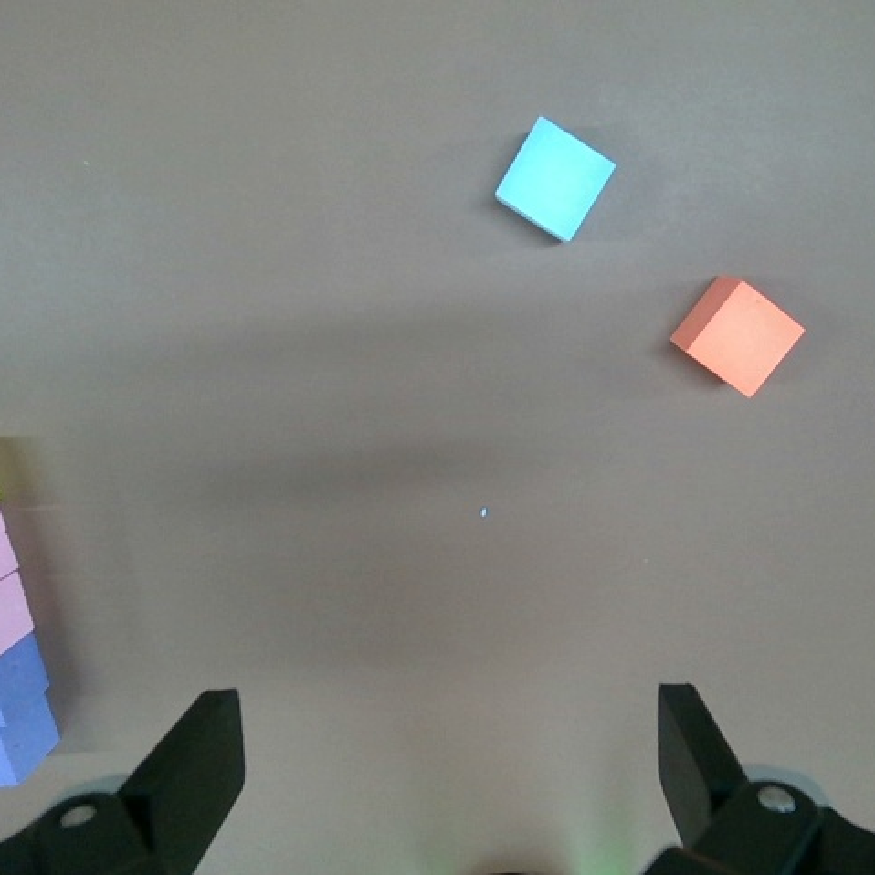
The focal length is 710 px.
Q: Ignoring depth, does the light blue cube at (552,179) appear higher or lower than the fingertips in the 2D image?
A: The light blue cube at (552,179) is higher in the 2D image.
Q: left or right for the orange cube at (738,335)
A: That's right.
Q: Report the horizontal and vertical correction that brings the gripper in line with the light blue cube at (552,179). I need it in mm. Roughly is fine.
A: The move is 51 mm right and 198 mm up.
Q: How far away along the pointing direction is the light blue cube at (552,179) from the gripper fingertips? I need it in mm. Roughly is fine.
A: Around 334 mm to go.
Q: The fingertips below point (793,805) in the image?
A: No.
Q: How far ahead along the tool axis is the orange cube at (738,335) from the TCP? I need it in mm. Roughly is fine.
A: Looks like 345 mm.
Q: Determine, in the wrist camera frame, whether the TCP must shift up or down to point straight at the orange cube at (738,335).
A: That's a move up.
